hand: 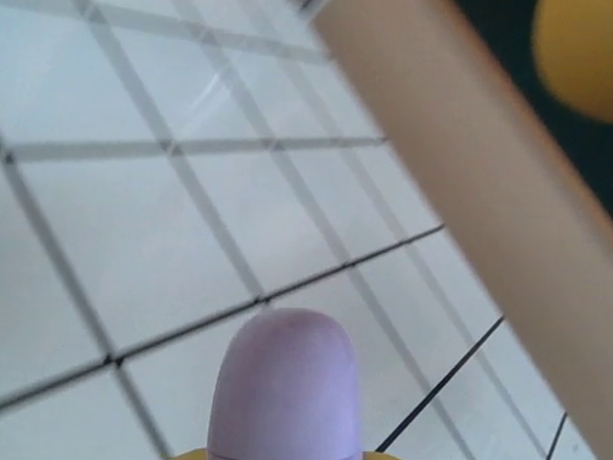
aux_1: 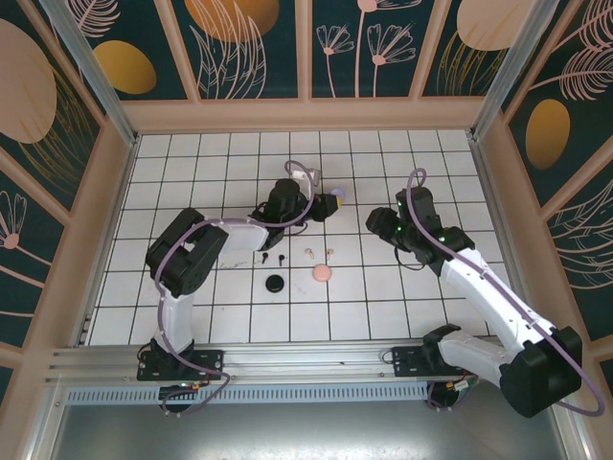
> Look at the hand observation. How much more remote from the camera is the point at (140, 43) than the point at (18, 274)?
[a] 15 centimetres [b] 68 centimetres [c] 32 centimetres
a
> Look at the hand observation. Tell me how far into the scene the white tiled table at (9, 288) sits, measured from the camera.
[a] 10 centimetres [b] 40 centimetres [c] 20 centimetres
c
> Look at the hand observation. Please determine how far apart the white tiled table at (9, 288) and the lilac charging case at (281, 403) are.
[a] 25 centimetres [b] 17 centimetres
b
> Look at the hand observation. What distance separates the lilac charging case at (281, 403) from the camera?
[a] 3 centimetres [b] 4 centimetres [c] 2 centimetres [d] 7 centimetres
d
